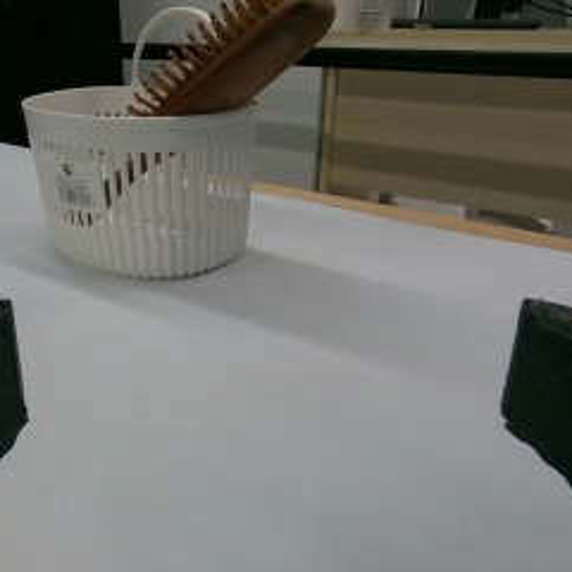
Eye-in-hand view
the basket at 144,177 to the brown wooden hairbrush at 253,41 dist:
93 mm
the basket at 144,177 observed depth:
295 mm
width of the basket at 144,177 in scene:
96 mm
